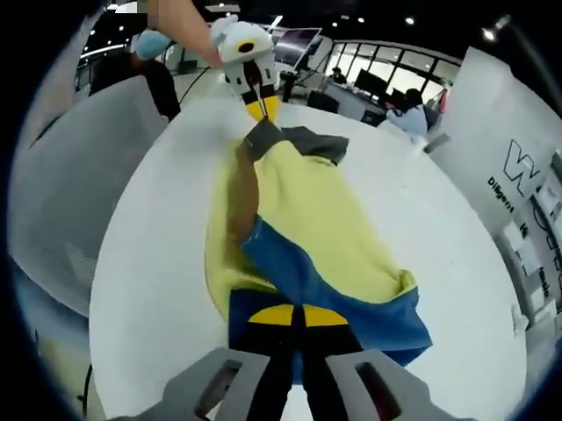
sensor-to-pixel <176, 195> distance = 221 mm.
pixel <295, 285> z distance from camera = 126 mm.
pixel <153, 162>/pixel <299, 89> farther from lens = Pixel <299, 89>.
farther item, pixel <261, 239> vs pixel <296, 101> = Pixel <296, 101>.
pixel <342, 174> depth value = 351 mm.
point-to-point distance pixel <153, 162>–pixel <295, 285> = 313 mm.
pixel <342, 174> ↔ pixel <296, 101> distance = 3969 mm.
